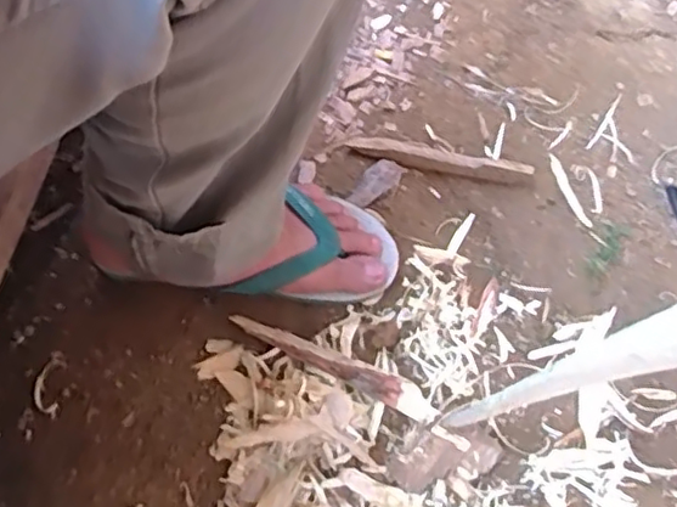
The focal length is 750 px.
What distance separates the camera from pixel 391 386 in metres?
0.591

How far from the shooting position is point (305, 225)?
62.1 cm

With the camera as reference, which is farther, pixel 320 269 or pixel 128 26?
pixel 320 269

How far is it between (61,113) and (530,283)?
17.58 inches

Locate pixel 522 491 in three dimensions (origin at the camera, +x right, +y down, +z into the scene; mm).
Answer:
(140, 182, 570)

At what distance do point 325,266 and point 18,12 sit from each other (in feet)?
1.219

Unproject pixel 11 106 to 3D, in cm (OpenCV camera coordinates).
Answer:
(-14.1, -6.3, 32.0)

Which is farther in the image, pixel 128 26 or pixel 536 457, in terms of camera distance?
pixel 536 457

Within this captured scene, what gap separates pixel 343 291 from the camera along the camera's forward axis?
2.042 ft

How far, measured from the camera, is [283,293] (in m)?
0.623

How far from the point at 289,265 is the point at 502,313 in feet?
0.626

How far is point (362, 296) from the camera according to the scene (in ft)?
2.049

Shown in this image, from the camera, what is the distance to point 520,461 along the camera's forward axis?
0.575m

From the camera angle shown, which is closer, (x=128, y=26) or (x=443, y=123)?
(x=128, y=26)

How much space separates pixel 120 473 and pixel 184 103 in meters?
0.336

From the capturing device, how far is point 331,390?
0.593m

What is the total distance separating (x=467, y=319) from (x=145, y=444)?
0.283 meters

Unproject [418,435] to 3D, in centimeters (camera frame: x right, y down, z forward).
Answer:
(6.3, 14.2, 58.2)

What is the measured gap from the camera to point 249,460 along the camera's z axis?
0.572 m

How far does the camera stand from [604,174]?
702 mm

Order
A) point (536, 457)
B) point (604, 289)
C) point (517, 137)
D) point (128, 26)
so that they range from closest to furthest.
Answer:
1. point (128, 26)
2. point (536, 457)
3. point (604, 289)
4. point (517, 137)

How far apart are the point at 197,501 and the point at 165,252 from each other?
0.636 ft

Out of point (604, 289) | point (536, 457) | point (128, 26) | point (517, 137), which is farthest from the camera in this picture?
point (517, 137)
